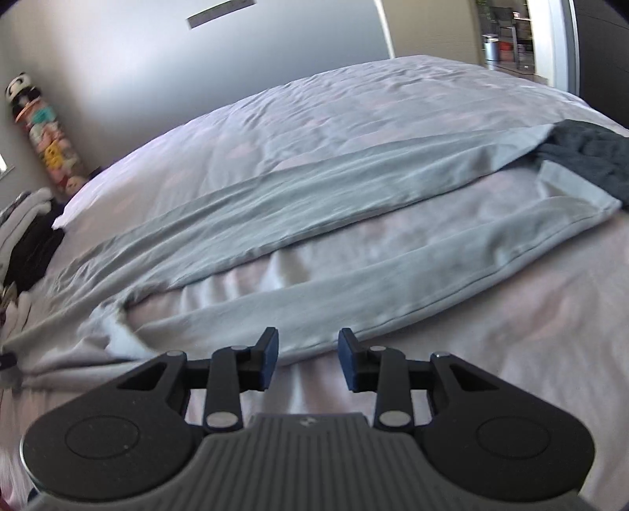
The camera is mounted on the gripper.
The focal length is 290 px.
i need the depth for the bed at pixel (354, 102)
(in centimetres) 58.4 centimeters
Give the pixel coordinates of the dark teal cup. This photo doesn't show any dark teal cup.
